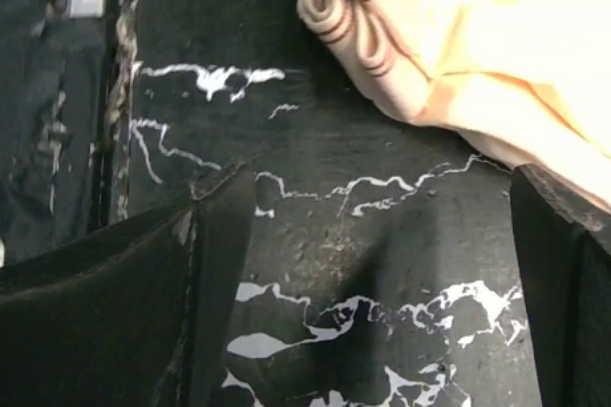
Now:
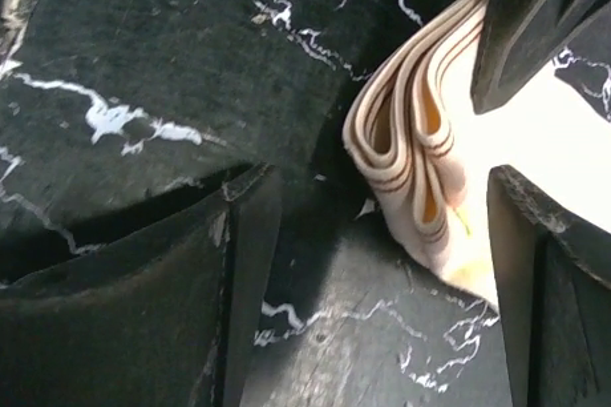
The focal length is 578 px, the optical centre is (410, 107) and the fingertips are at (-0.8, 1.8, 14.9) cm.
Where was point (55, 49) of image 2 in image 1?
[159, 46]
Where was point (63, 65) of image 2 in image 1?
[169, 54]
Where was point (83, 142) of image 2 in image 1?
[202, 102]
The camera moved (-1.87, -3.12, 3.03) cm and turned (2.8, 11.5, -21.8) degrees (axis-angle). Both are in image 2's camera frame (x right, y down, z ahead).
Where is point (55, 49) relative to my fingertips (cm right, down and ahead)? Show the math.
In image 1: (159, 46)
Lens distortion: small
Corrected for the turn = (159, 46) rotated by (-2.8, -11.5, 21.8) degrees = (53, -52)
Parallax in y = -52 - 49 = -101 px
Pixels from centre = -52 - 107 = -159 px
Depth = (focal length · move down - pixels from centre · move ahead) / parallax = (578 · (-3.12) - (-159) · 3.03) / (-101) = (-1803.36 - (-481.77)) / (-101) = -1321.59 / (-101) = 13.1 cm
Right of the camera = (x - centre x) · depth / focal length = (55 - 410) · 13.1 / 578 = -8.0 cm
Down from the camera = (y - centre y) · depth / focal length = (49 - 107) · 13.1 / 578 = -1.3 cm
Offset = (right, down, depth) - fingertips = (-8.0, -1.3, 13.1) - (-0.8, 1.8, 14.9) = (-7.2, -3.1, -1.8) cm
Is that point where the fingertips would close? no
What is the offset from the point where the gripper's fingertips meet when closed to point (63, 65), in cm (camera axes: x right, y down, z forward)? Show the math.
In image 1: (169, 54)
Lens distortion: small
Corrected for the turn = (169, 54) rotated by (-2.8, -11.5, 21.8) degrees = (61, -40)
Parallax in y = -40 - 65 = -105 px
Pixels from centre = -40 - 107 = -147 px
Depth = (focal length · move down - pixels from centre · move ahead) / parallax = (578 · (-3.12) - (-147) · 3.03) / (-105) = (-1803.36 - (-445.41)) / (-105) = -1357.95 / (-105) = 12.9 cm
Right of the camera = (x - centre x) · depth / focal length = (63 - 410) · 12.9 / 578 = -7.7 cm
Down from the camera = (y - centre y) · depth / focal length = (65 - 107) · 12.9 / 578 = -0.9 cm
Offset = (right, down, depth) - fingertips = (-7.7, -0.9, 12.9) - (-0.8, 1.8, 14.9) = (-6.9, -2.7, -2.0) cm
Is that point where the fingertips would close? no
